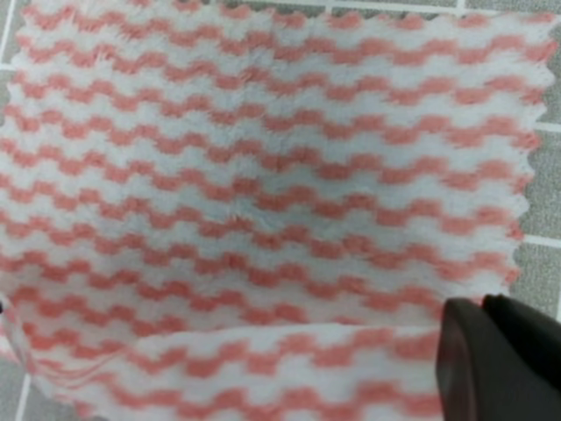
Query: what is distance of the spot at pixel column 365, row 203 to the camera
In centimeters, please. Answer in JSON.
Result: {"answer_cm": 19}
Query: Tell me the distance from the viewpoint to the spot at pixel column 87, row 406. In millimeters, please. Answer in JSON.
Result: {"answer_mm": 197}
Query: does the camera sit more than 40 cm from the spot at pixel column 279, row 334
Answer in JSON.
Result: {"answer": false}
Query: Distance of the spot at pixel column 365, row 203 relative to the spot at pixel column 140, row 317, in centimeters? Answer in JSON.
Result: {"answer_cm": 10}
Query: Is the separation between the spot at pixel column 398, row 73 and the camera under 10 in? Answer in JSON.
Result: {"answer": true}
